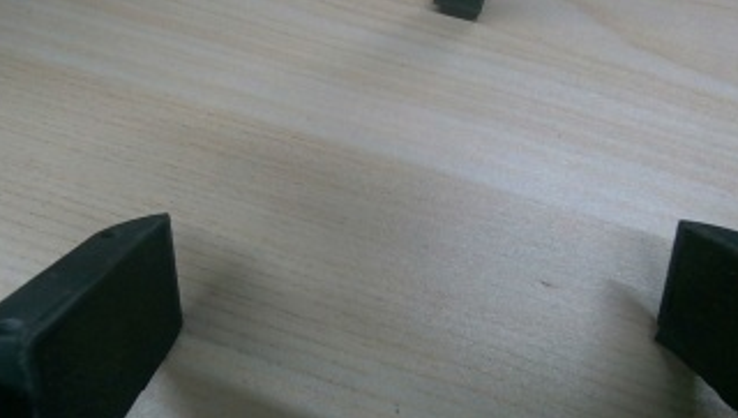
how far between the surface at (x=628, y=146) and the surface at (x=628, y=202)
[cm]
approx 2.0 centimeters
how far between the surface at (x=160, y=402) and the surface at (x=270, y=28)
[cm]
approx 12.9 centimeters
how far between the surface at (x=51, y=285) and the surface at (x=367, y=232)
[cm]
approx 8.4 centimeters
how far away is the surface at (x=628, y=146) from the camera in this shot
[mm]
The depth is 154 millimeters.
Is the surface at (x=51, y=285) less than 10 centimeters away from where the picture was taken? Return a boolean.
true
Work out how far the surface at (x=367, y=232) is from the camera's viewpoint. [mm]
Roughly 141 millimeters.
